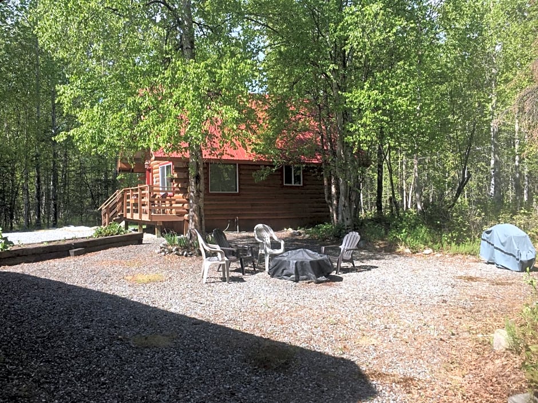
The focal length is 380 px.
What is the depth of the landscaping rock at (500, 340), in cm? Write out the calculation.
Edges: (500, 328), (500, 351)
Real size ≈ 24.8 cm
Size in pixels = 351 - 328 = 23 px
Depth = focal length * real size / size in pixels = 380 * 24.8 / 23 = 409.7 cm
